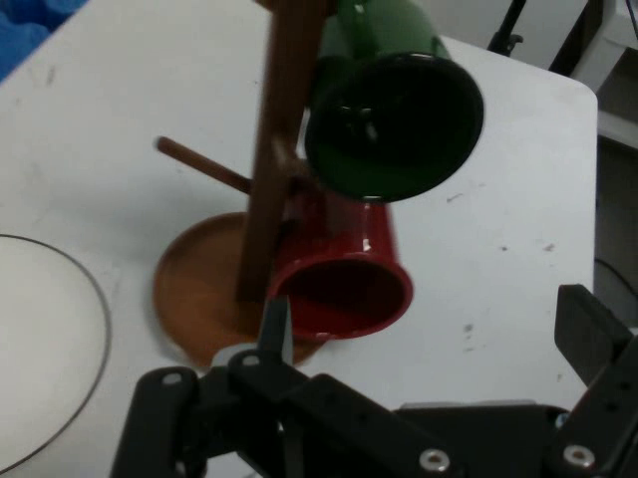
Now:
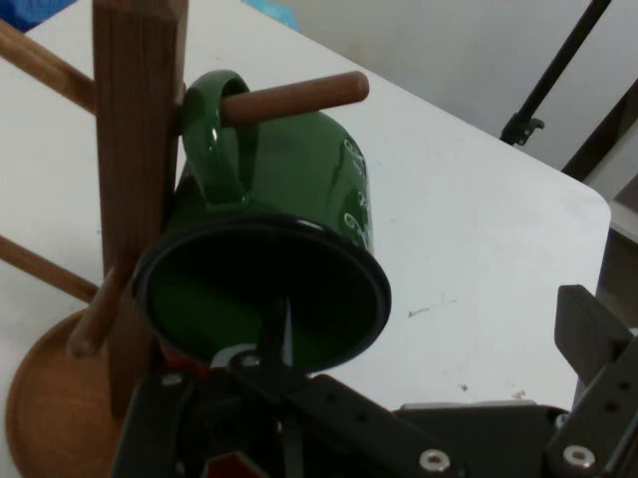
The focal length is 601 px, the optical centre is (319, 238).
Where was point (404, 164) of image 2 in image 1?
hidden
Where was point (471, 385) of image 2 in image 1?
[509, 246]
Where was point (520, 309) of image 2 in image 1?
[536, 184]
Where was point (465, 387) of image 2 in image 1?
[504, 248]
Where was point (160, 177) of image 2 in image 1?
[313, 54]
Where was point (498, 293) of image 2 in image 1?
[516, 174]
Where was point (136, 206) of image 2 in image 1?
[292, 83]
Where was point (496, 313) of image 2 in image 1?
[518, 190]
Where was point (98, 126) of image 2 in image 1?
[276, 19]
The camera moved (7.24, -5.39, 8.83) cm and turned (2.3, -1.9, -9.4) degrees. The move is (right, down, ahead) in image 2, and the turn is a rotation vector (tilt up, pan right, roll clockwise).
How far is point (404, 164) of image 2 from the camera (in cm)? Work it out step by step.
Same point in image 1: hidden, so can't triangulate
Estimated depth ~ 59.9 cm
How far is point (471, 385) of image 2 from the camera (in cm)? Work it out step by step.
Same point in image 1: (509, 246)
Lens distortion: small
Without the rotation = (509, 246) rotated by (-2.3, 1.9, 9.4) degrees = (526, 303)
Disparity in y = 303 - 385 = -82 px
Pixels from centre = 303 - 238 = 65 px
Depth = (focal length * move down - pixels from centre * move ahead) / disparity = (601 * (-5.39) - 65 * 8.83) / (-82) = (-3239.39 - 573.95) / (-82) = -3813.34 / (-82) = 46.5 cm
